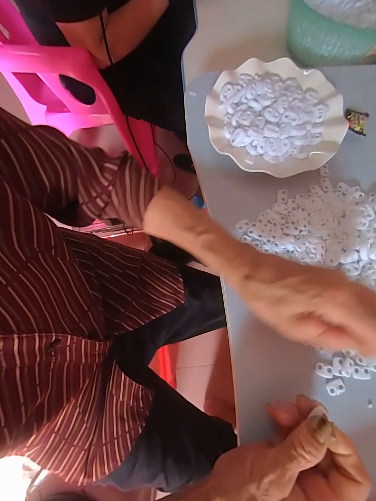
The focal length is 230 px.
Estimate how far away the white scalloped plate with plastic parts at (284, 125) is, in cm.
31.0
